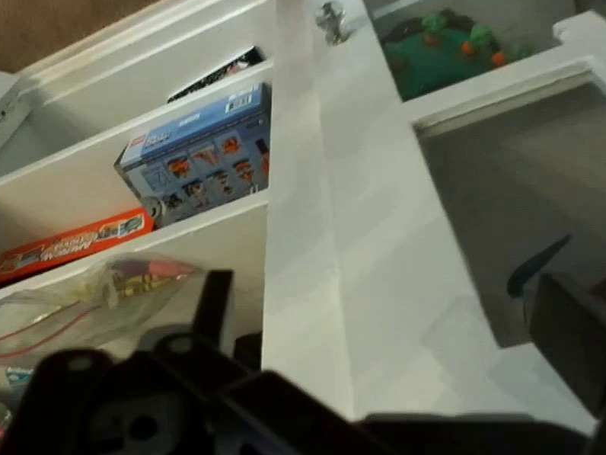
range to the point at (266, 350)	280 millimeters.
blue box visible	Yes.
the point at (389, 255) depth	291 millimeters.
